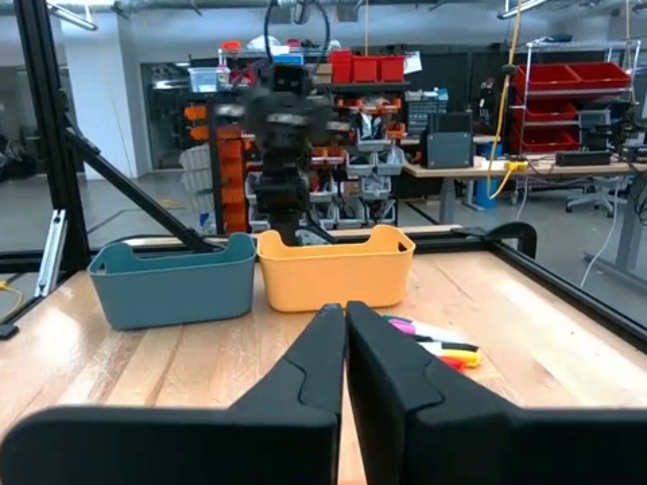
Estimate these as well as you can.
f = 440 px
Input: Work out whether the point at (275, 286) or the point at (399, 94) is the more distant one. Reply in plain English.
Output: It's the point at (399, 94).
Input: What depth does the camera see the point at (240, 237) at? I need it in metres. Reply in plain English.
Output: Roughly 0.63m from the viewpoint.
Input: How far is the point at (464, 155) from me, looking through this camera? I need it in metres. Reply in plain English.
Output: I'd say 2.44m.
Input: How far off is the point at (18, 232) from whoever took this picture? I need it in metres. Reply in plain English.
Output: I'd estimate 3.25m.
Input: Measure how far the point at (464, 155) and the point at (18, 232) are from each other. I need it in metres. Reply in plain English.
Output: They're about 3.28m apart.
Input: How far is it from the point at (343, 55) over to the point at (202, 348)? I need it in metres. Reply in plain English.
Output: Looks like 2.11m.
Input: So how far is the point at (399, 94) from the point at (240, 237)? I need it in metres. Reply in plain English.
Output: Approximately 1.99m.
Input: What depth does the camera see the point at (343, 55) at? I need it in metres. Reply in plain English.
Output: The point at (343, 55) sits about 2.27m away.
